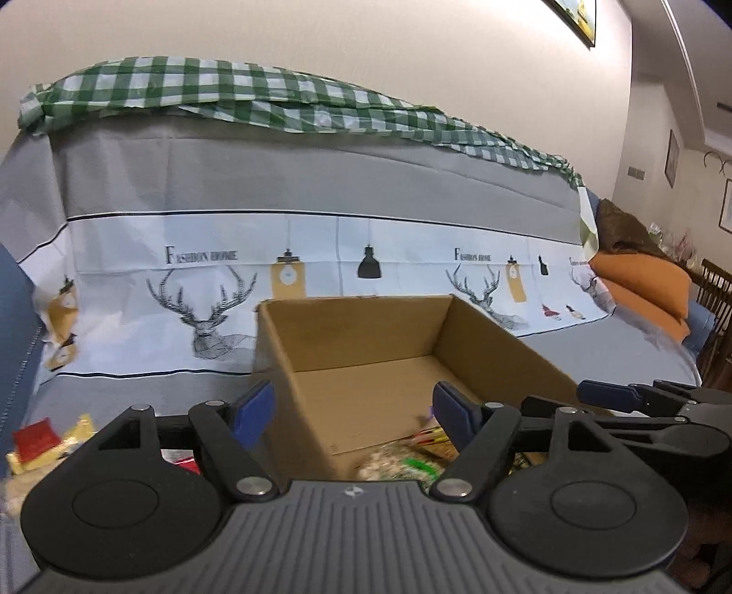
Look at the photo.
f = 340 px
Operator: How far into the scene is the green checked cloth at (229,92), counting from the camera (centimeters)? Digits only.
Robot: 45.6
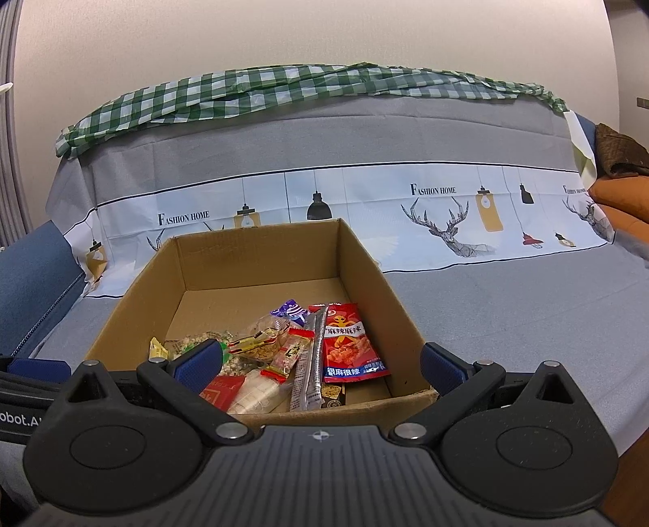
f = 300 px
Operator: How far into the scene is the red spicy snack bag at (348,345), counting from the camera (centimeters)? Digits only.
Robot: 32.6
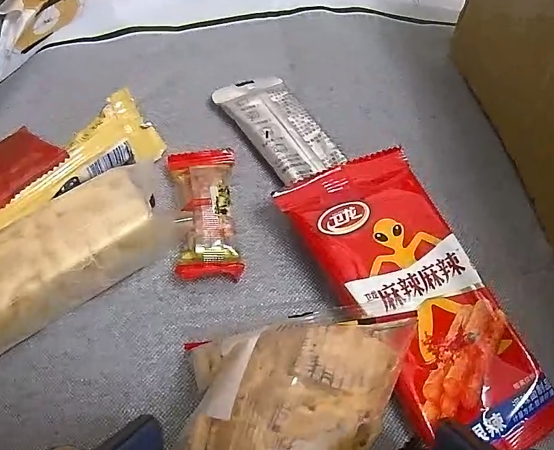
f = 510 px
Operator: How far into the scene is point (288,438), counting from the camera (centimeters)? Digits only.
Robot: 12.4
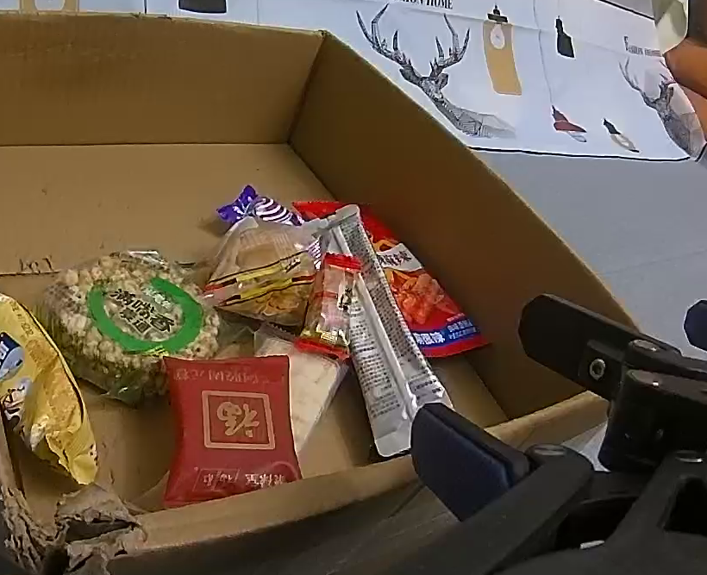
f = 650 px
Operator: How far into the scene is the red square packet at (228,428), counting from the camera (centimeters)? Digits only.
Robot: 26.0
